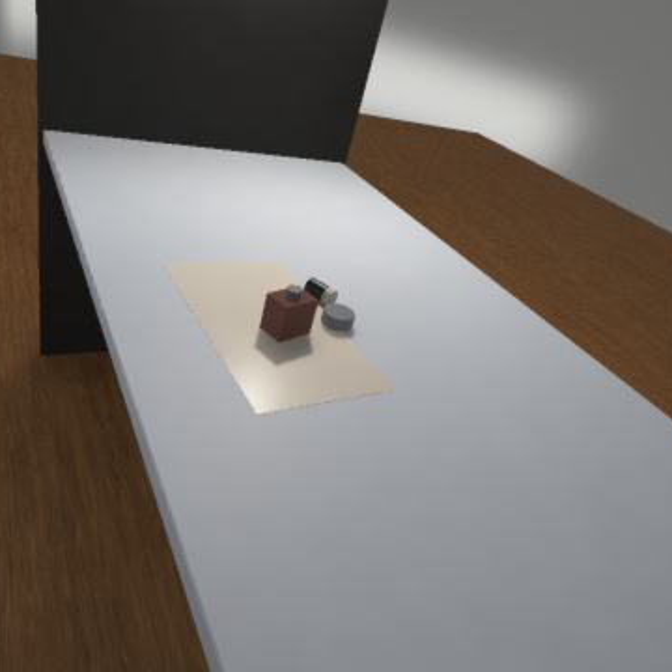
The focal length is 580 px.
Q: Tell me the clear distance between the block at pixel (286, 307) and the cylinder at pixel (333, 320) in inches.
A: 1.4 in
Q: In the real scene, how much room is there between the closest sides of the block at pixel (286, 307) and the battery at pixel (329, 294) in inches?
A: 3.1 in
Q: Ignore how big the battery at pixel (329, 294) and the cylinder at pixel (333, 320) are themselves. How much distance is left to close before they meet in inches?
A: 0.8 in
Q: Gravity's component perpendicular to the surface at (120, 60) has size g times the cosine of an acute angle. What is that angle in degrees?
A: 90°
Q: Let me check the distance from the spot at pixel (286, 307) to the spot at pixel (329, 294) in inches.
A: 6.0 in
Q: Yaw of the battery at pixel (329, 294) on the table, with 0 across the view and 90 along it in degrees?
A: 37°
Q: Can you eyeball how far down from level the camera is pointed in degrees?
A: 30°
